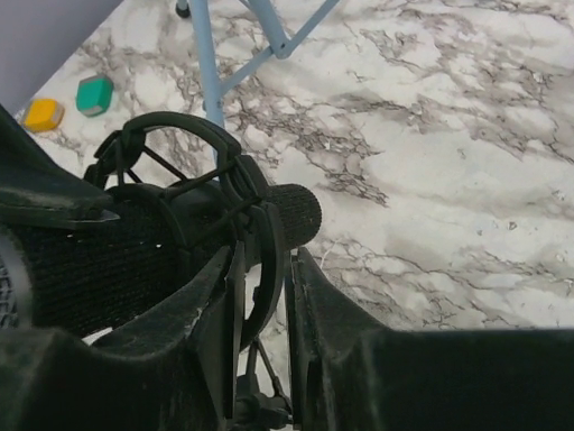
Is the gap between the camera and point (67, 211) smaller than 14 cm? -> yes
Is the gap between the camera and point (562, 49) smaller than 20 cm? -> no
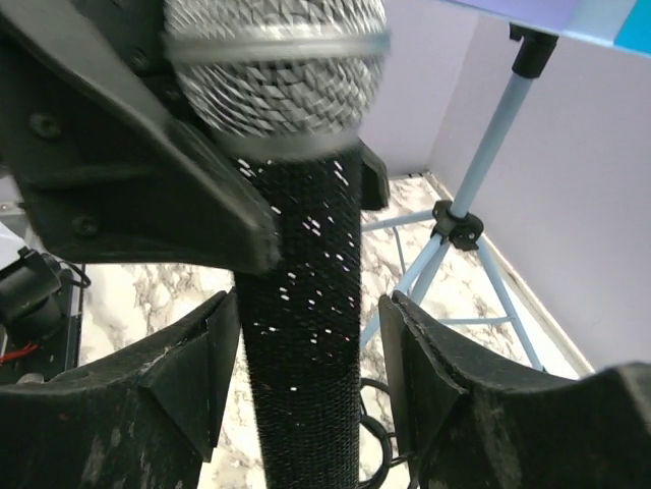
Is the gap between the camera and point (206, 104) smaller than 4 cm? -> no
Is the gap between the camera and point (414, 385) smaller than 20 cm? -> yes
